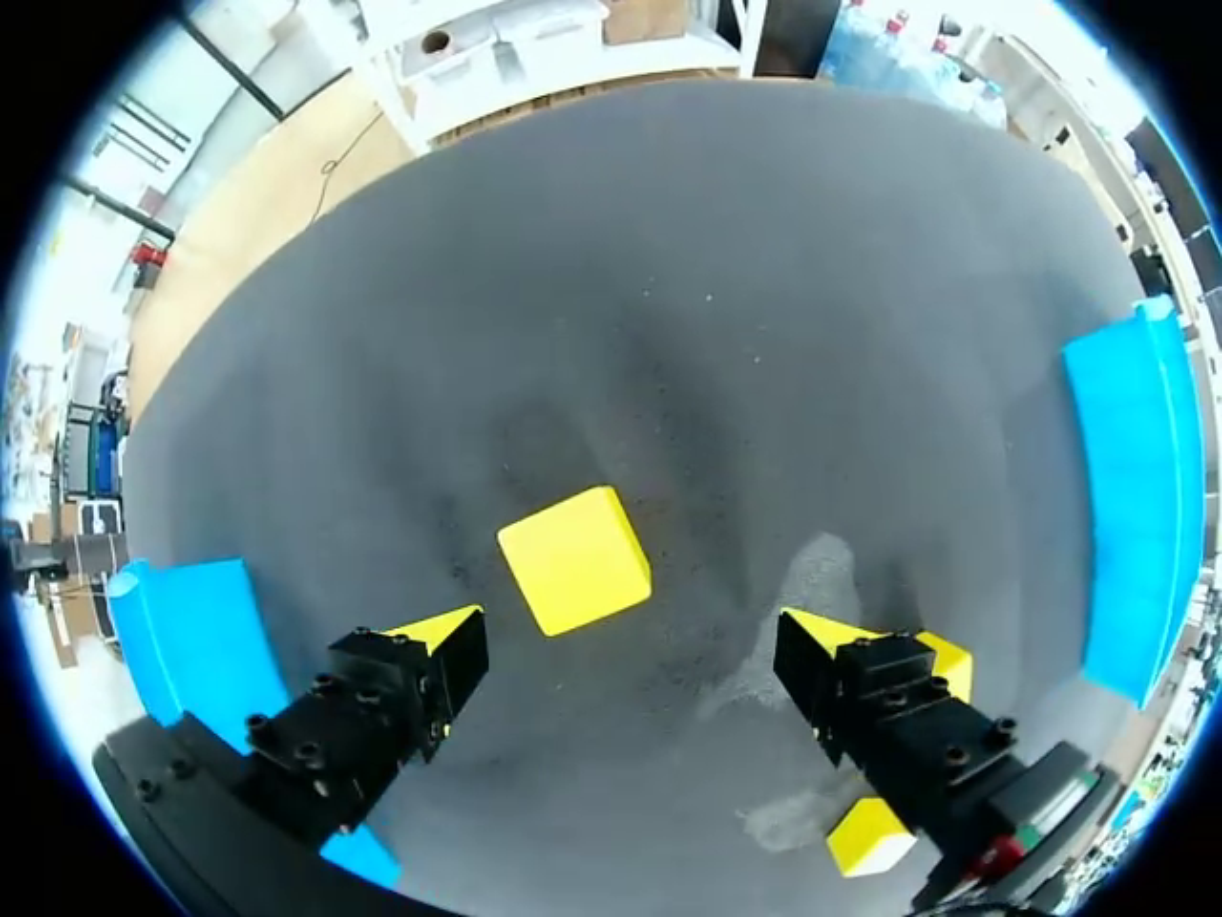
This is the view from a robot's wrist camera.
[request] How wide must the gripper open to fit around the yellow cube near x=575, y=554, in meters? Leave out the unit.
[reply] 0.032
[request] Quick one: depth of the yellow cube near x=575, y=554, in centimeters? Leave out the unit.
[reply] 9.7
